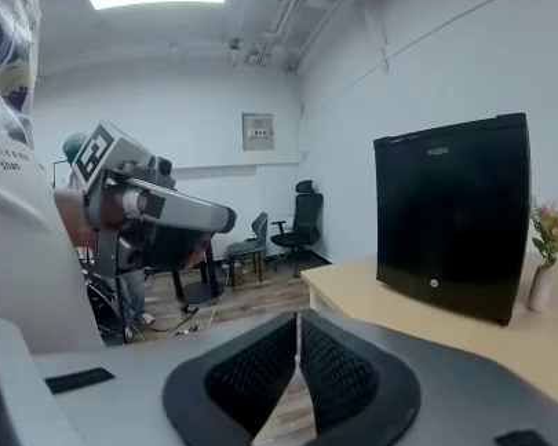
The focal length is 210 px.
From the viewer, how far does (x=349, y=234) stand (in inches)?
88.34

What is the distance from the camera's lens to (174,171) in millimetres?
2701

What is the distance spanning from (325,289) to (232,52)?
3.230 m

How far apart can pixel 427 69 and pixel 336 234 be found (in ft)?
6.394

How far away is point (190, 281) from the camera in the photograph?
255.9 cm

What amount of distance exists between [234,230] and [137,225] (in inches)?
112.90

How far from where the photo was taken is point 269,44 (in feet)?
7.529

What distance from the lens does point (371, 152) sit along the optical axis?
1719mm

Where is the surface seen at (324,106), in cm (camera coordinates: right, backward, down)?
(54.9, -232.8, -145.6)

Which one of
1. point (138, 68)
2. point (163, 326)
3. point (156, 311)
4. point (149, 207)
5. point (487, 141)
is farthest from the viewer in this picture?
point (138, 68)

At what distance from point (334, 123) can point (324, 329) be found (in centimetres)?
250.7

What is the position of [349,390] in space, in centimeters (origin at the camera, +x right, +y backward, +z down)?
(2.7, -7.0, 6.9)

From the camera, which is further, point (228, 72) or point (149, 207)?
point (228, 72)

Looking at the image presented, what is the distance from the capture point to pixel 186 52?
2333 mm

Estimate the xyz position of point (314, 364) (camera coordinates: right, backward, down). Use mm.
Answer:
(17, -95, 72)

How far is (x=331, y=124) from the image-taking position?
7.434ft

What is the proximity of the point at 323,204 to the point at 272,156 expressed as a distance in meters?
1.070

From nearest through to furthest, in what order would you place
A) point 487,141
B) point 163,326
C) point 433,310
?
point 487,141 → point 433,310 → point 163,326

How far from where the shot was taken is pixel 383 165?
1.817ft

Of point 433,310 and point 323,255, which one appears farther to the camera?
point 323,255

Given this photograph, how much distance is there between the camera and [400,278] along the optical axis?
55.5cm

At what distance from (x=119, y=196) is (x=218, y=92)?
3.183 m

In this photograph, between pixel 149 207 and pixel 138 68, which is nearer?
pixel 149 207
